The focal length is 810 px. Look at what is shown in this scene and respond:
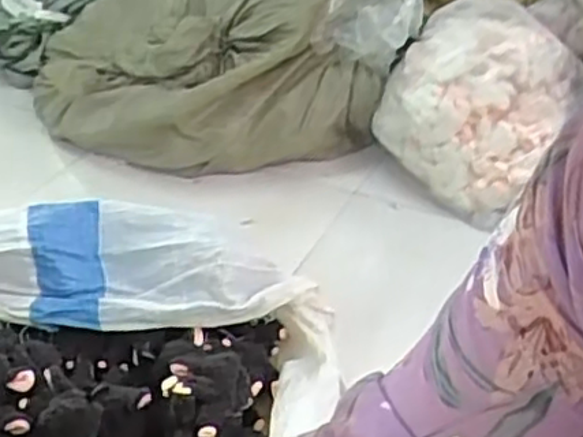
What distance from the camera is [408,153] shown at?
1.548 metres

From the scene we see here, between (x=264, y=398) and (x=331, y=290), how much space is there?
0.400m

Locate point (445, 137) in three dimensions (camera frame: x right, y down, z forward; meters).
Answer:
(0.273, -0.145, 1.461)

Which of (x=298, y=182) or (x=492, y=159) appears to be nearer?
(x=492, y=159)

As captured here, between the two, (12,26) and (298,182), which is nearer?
(298,182)

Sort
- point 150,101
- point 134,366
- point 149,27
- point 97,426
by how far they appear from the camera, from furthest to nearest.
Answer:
point 149,27, point 150,101, point 134,366, point 97,426

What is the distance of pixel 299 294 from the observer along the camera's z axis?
1.144m

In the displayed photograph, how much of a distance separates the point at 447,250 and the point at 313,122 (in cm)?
36.1

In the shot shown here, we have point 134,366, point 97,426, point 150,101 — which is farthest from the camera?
point 150,101

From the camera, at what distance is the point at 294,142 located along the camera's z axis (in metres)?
1.629

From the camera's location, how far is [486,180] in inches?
56.87

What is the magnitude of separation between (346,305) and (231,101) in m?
0.456

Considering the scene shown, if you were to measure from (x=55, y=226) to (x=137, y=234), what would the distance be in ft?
0.406

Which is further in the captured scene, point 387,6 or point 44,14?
point 44,14

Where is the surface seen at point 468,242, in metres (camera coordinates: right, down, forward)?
(0.335, 0.045, 1.562)

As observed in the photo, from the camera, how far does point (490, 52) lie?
145.1cm

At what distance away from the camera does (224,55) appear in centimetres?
162.9

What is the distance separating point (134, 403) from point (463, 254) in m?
0.759

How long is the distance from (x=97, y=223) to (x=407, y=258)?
60.5 centimetres

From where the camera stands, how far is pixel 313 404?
978 mm

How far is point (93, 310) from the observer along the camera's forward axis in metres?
1.140

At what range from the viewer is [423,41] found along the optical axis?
1.514 meters

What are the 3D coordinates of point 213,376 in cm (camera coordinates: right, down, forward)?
(-10.0, 20.3, 103.7)
